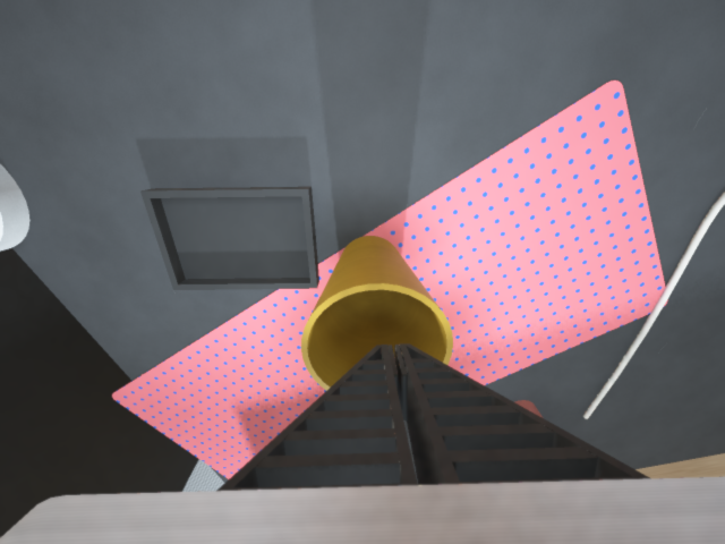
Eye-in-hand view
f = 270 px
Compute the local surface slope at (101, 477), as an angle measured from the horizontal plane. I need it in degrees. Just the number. 90
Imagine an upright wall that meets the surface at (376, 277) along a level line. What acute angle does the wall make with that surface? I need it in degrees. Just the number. 6
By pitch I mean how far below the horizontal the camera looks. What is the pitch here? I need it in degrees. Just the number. 66
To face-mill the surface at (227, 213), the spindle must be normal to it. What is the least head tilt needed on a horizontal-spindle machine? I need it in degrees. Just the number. 90
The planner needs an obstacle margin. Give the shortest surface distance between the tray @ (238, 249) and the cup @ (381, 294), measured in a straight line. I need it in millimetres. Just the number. 17
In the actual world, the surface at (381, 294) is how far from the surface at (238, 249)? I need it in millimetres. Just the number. 122
